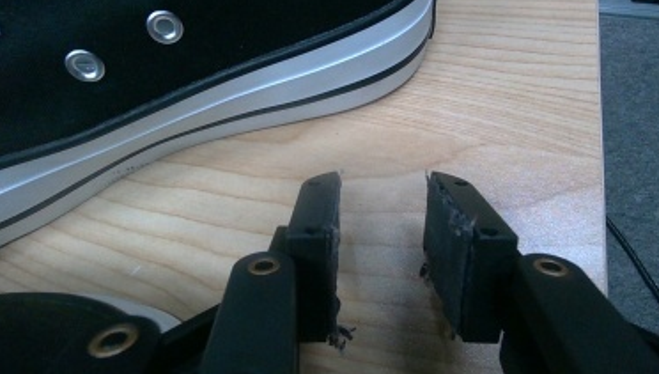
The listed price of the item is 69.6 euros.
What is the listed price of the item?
The listed price is 69.6 euros.
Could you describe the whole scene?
A black sneaker with a pale sole and a dark stripe lies on a light wood-grain surface. Two worn black gripper jaws reach in from the bottom of the view and stand apart from each other. Beyond the right edge of the surface, a grey floor and a dark cable are visible.
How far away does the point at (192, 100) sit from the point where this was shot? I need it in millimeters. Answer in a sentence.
Relative to the camera, the point at (192, 100) sits at a depth of 116 mm.
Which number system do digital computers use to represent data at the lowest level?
The binary system.
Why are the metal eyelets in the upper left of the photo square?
The metal eyelets are round, not square.
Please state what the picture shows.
The picture shows the two dark jaws of a gripper held open above a wooden surface, with a black canvas sneaker lying nearby.
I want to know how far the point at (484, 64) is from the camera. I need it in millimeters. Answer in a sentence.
The point at (484, 64) lies at roughly 144 mm from the camera.
